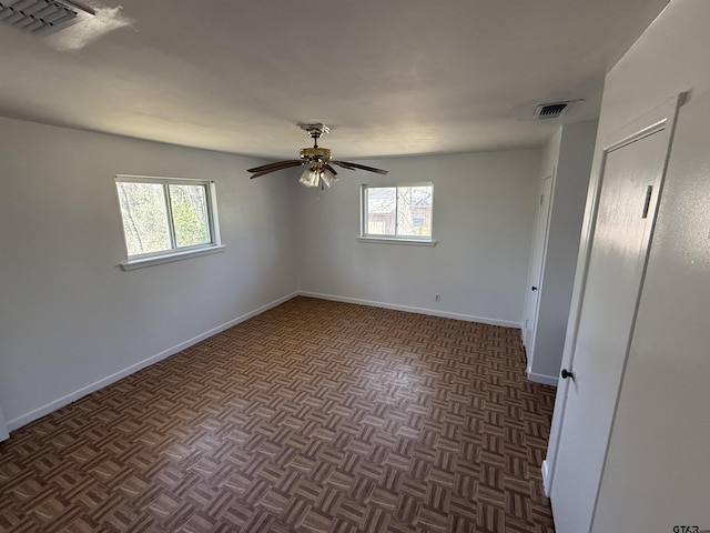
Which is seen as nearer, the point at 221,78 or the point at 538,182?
the point at 221,78

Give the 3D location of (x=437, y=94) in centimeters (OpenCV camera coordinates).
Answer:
(45, -94, 168)

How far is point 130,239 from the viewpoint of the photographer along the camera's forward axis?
3.18 meters

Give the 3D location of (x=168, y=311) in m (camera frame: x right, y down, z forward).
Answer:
(-2.16, 0.52, 3.54)

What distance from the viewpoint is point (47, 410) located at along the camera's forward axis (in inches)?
104

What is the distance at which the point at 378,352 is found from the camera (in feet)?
12.0

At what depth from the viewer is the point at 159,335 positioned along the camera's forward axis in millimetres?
3482

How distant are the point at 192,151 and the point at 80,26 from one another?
111 inches

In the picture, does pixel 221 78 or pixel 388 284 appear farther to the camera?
pixel 388 284

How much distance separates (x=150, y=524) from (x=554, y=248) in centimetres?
351

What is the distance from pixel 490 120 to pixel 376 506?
8.84 ft

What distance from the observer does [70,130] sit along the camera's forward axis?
2.58 metres

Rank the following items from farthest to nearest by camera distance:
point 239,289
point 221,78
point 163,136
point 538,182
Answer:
point 239,289 > point 538,182 > point 163,136 > point 221,78

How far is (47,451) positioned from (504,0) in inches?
145

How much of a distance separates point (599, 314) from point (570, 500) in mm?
933

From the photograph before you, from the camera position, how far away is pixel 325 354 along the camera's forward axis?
362 cm

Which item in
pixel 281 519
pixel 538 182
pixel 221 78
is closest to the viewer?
pixel 221 78

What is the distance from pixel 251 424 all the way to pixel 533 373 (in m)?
2.72

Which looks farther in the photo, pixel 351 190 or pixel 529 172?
pixel 351 190

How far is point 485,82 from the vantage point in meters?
1.51

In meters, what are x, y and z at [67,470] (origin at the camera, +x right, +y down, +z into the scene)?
(-1.97, 1.39, 2.10)

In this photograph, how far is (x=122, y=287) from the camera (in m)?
3.08

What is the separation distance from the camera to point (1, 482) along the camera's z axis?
6.56ft
